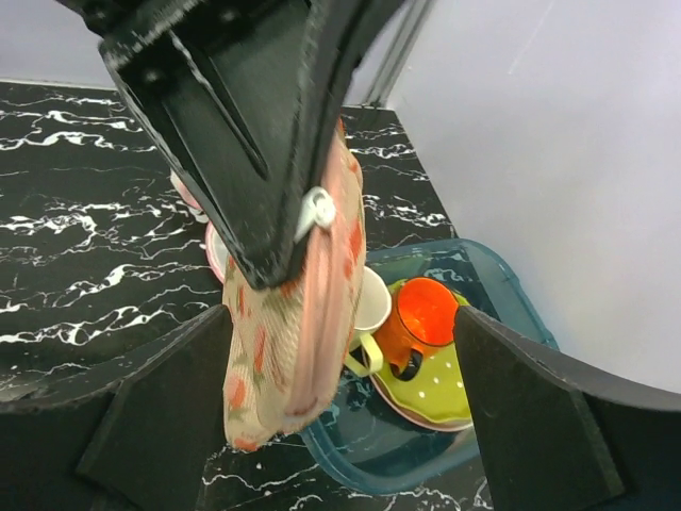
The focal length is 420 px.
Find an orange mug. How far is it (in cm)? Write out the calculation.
Pixel: (417, 329)
Edges: (392, 298), (437, 349)
Span in the image = √((437 − 392)² + (349 − 298)²) = 68 px
Real span ≈ 7.4 cm
Depth = focal length × real span ÷ span in the image = 420 × 7.4 ÷ 68 = 45.7 cm
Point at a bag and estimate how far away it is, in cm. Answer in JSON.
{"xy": [292, 335], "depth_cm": 13.2}
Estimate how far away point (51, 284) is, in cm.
44.9
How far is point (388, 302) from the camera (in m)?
0.452
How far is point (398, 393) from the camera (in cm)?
50.1
